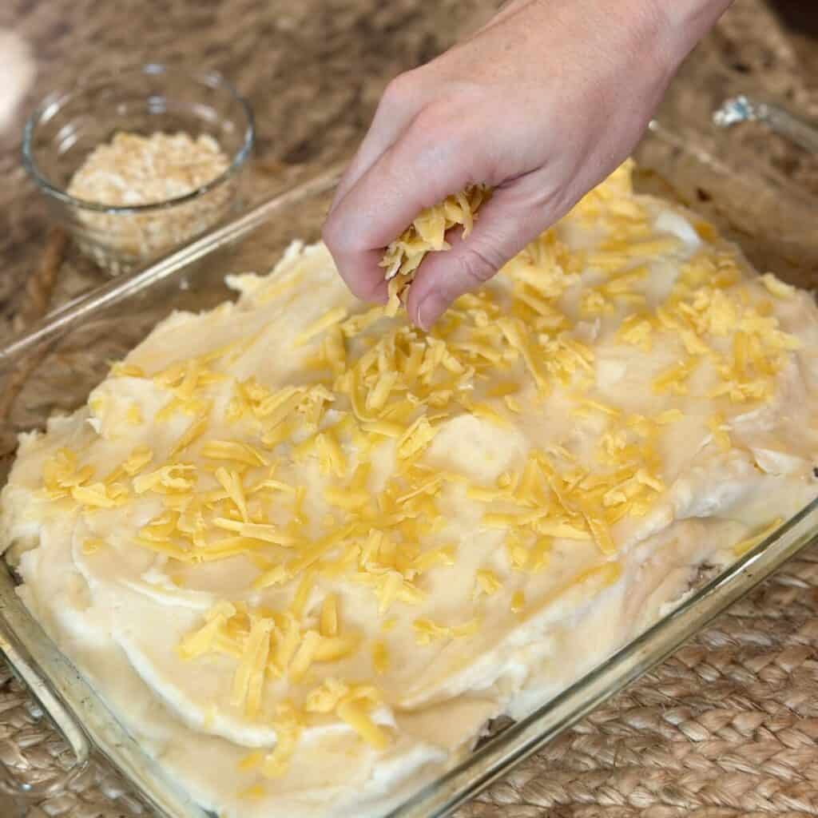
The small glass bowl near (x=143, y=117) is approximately 10 centimetres in width.
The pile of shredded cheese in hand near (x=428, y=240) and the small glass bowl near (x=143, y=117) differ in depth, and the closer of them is the pile of shredded cheese in hand.
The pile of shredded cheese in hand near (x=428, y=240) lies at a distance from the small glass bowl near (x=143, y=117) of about 32 centimetres.
